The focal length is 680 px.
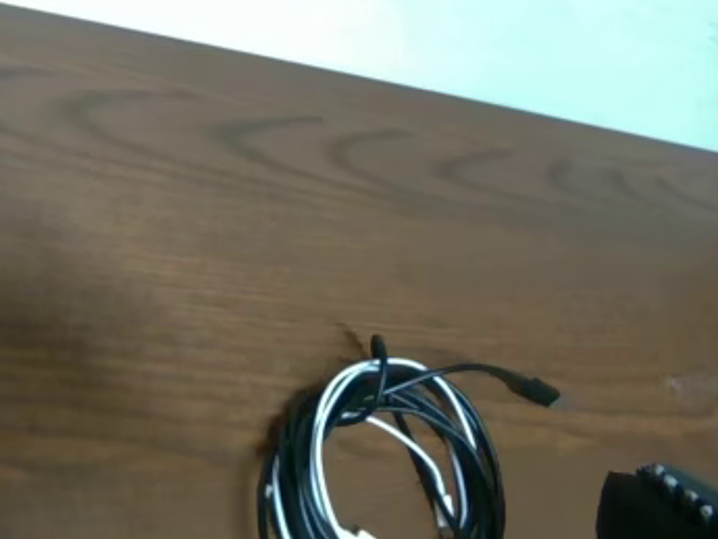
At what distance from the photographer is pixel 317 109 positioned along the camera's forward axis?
563 mm

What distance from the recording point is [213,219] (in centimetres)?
44.6

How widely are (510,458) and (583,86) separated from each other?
0.421 meters

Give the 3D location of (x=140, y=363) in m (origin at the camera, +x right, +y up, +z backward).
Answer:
(-0.122, -0.052, -0.366)

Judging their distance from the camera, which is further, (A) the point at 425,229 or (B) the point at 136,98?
(A) the point at 425,229

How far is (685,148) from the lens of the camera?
0.841 metres

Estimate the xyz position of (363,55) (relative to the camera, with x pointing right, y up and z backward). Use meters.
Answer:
(0.002, 0.188, -0.595)

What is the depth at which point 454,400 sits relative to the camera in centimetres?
42.3

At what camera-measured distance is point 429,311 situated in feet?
1.615

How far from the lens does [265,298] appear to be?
1.412 feet

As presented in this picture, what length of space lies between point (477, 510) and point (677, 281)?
371 mm

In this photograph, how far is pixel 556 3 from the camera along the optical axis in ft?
1.982

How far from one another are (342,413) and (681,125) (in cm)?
61.3

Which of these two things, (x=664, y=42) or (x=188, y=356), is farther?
(x=664, y=42)

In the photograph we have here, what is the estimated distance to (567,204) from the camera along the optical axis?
655 mm

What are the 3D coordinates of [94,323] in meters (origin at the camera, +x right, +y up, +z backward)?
(-0.148, -0.030, -0.366)

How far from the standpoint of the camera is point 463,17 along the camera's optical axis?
59.1 cm

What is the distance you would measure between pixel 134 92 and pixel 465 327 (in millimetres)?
294

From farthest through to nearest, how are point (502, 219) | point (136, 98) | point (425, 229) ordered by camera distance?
point (502, 219)
point (425, 229)
point (136, 98)

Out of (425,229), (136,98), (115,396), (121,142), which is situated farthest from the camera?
(425,229)

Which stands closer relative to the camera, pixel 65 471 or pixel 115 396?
pixel 65 471

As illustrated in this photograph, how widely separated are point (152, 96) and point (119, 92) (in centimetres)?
2.4

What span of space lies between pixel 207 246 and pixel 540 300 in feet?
0.900
